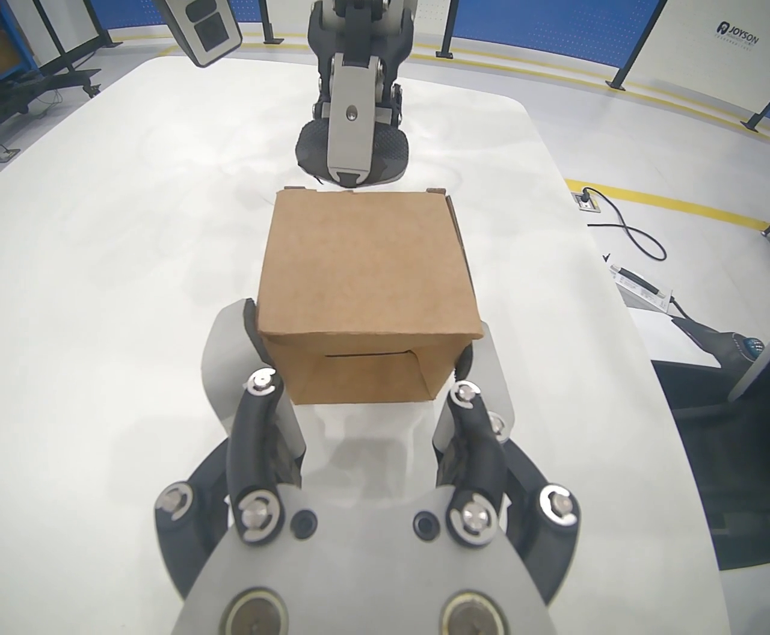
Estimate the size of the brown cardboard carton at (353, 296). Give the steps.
True size ≈ 7.8 cm
Opposite edges: (258, 296), (474, 296)
Size in pixels = 474 - 258 = 216 px
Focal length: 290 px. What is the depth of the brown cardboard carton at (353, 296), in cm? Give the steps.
Distance = focal length * true size / size in pixels = 290 * 7.8 / 216 = 10.5 cm
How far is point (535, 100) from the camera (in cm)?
190.7
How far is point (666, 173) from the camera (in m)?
1.527
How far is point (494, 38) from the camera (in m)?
2.186
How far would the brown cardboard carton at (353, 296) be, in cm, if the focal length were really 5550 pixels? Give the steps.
Distance = focal length * true size / size in pixels = 5550 * 7.8 / 216 = 200.4 cm
